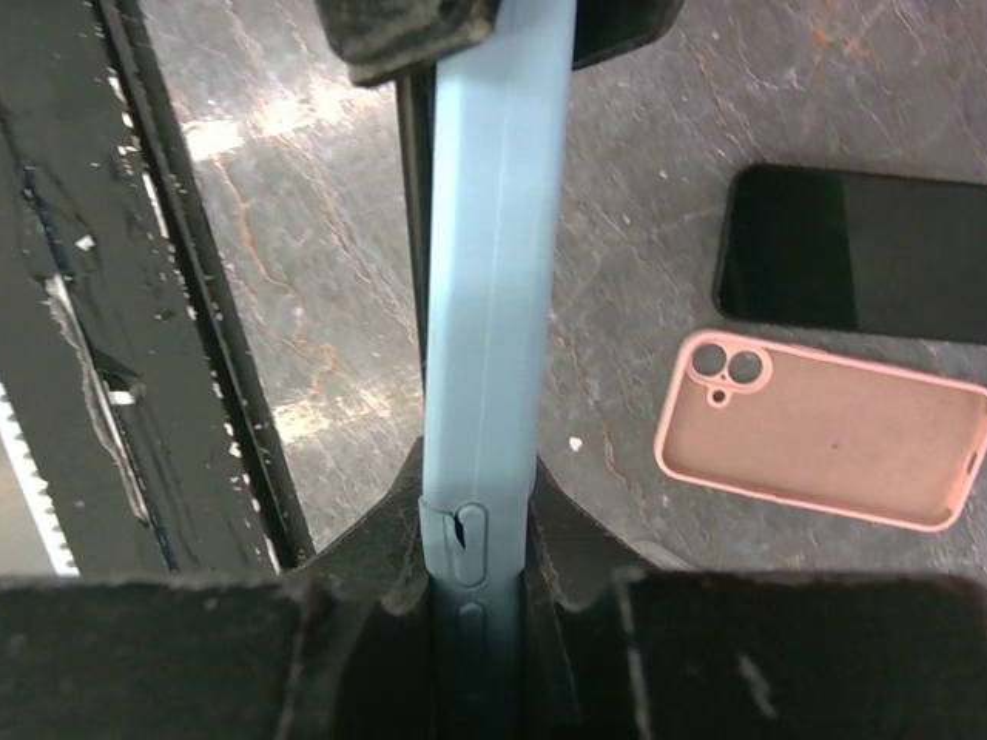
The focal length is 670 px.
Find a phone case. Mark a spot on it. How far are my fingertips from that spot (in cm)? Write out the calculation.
Where the fingertips would meet: at (480, 450), depth ≈ 14.9 cm
Phone case: at (844, 435), depth ≈ 32.5 cm
Forward = object depth − fingertip depth = 32.5 − 14.9 = 17.6 cm
Right of the fingertips ≈ 17.7 cm
Down from the fingertips ≈ 1.4 cm
Distance = √(forward² + right² + down²) = √(17.6² + 17.7² + 1.4²) = 25.0 cm
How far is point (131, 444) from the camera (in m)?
0.353
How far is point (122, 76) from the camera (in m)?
0.316
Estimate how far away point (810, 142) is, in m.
0.301
